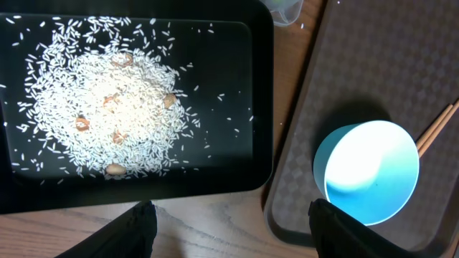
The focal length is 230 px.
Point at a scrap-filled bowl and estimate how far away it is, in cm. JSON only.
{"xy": [366, 168], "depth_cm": 30.0}
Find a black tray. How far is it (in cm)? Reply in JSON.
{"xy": [232, 52], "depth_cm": 25.3}
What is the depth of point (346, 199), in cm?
29.2
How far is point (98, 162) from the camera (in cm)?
24.3
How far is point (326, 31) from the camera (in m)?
0.270
